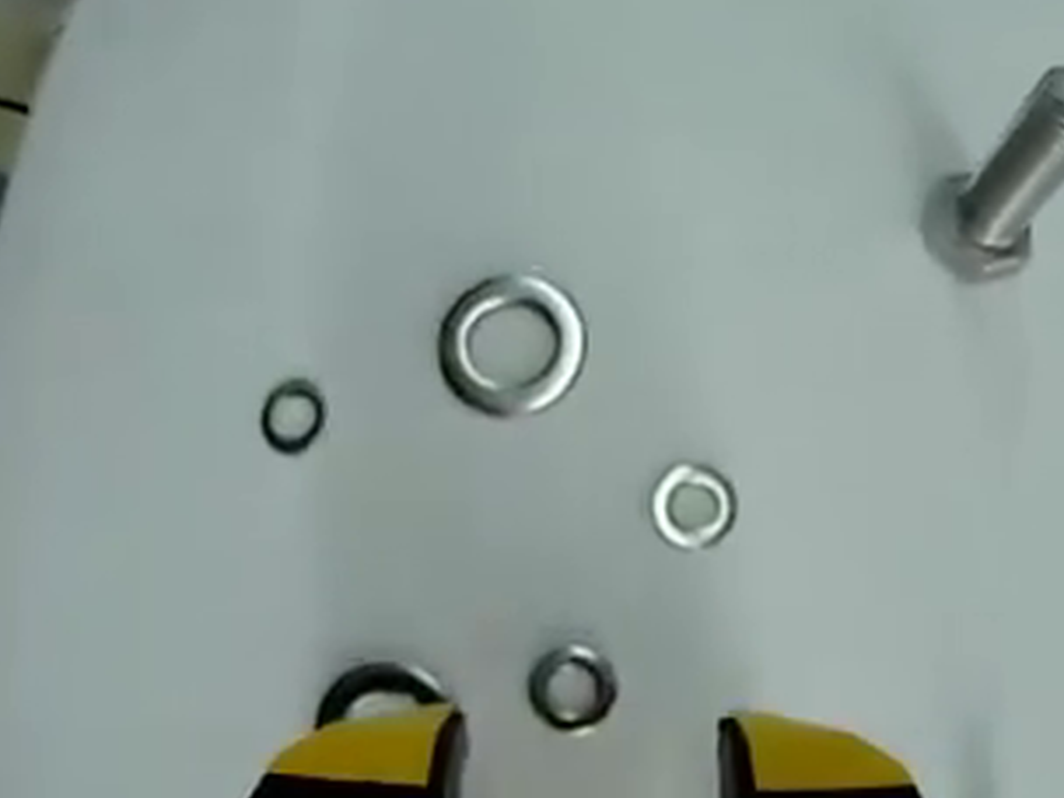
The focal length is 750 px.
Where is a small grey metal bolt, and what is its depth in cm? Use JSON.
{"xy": [978, 215], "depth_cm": 16.2}
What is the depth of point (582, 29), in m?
0.208
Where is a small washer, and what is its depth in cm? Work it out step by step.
Position in the image: (519, 292)
Edges: (442, 344), (582, 344)
Apparent size = 582 - 442 = 140 px
Real size ≈ 3.3 cm
Depth = focal length * real size / apparent size = 750 * 3.3 / 140 = 17.7 cm
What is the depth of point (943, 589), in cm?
15.2
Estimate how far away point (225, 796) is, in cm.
14.5
